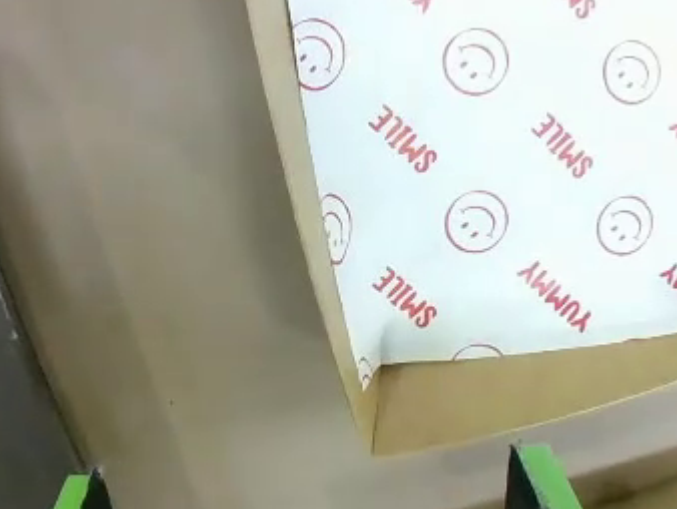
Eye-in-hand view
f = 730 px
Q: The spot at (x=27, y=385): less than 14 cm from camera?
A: No.
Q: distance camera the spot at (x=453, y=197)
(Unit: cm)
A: 19.5 cm.
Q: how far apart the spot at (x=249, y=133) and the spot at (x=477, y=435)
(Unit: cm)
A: 9.9 cm.
